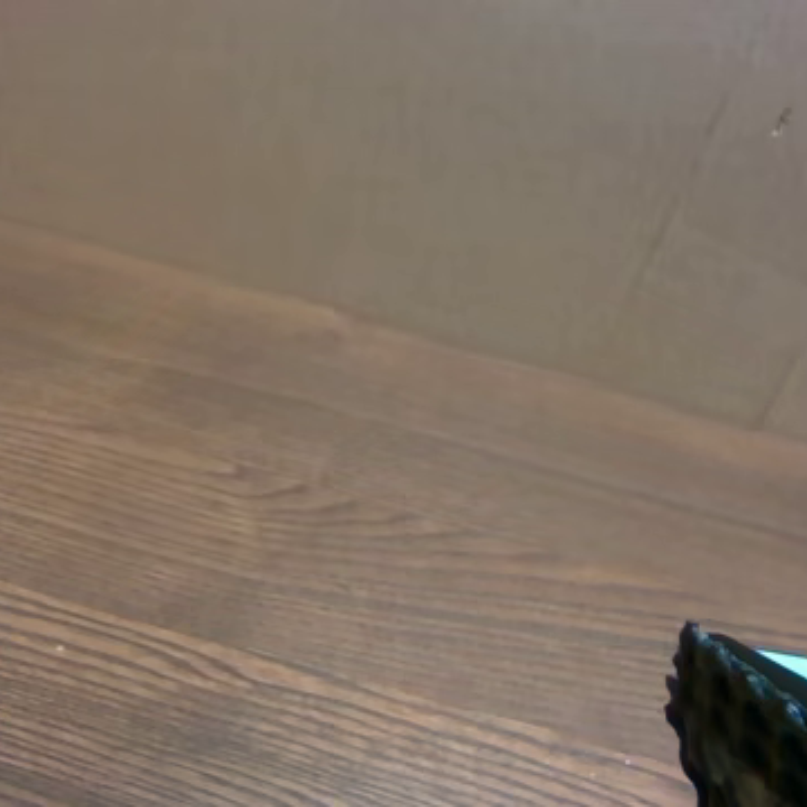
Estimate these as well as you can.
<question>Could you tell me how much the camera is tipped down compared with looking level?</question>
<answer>28 deg</answer>
